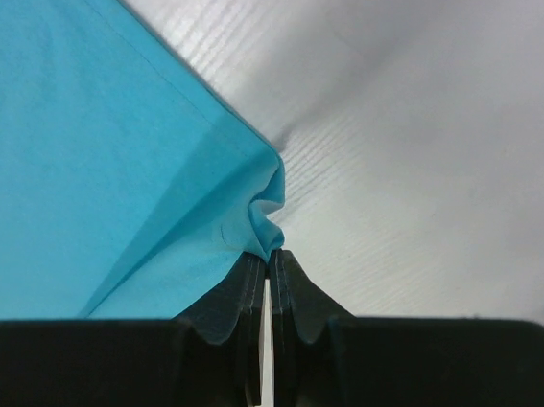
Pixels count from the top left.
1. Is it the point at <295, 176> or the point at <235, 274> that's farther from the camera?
the point at <295, 176>
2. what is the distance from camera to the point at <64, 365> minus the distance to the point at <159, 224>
-8.0in
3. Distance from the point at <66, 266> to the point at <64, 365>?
10.2in
